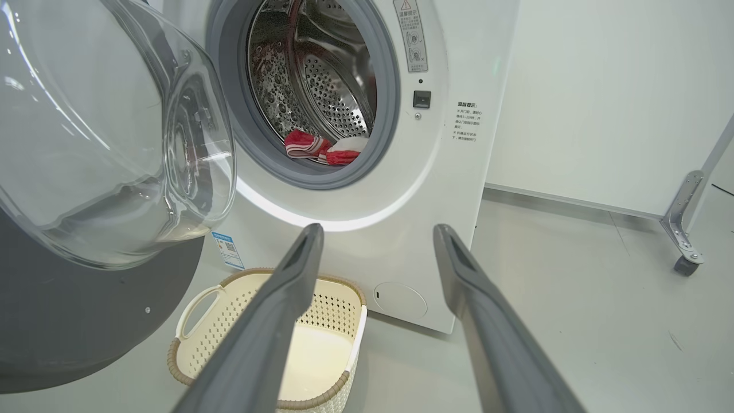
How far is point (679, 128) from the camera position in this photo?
2.099 feet

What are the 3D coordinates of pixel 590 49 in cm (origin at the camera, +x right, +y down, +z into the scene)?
(51.9, -35.8, 63.3)

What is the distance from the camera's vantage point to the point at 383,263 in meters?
0.48

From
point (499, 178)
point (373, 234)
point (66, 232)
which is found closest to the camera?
point (66, 232)

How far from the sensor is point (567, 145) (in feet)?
2.51

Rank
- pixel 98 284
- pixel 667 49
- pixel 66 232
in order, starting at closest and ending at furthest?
pixel 66 232 < pixel 98 284 < pixel 667 49

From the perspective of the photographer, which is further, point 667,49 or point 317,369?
point 667,49

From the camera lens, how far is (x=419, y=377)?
0.49 meters

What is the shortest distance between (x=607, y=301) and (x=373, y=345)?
0.53m

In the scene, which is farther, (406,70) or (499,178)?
(499,178)

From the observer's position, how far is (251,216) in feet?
1.78

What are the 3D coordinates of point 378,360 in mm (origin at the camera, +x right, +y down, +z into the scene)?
(22, 283, 513)

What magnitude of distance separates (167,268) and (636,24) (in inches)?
38.03

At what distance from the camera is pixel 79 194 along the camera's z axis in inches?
7.71

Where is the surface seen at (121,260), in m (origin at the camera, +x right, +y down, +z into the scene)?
(-0.218, 0.050, 0.246)

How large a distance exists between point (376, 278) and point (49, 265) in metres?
0.41

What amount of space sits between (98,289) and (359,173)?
1.016 feet

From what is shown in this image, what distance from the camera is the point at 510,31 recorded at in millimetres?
260

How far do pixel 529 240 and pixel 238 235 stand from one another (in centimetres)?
75.6

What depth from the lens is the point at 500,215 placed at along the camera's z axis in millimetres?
893

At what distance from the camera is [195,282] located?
0.69m
